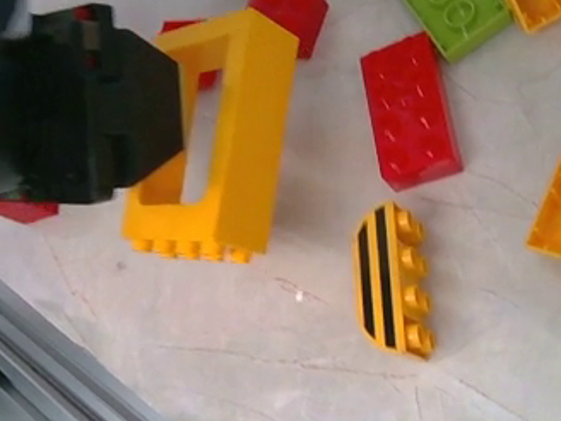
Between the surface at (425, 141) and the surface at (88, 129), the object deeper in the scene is the surface at (425, 141).
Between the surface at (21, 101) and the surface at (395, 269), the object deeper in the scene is the surface at (395, 269).
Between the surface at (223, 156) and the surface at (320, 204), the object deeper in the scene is the surface at (320, 204).
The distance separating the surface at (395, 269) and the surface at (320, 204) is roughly 7 centimetres.
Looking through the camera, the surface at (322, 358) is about 31 centimetres away.
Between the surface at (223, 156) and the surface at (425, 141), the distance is 9 centimetres.
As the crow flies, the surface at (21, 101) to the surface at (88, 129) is 3 centimetres.
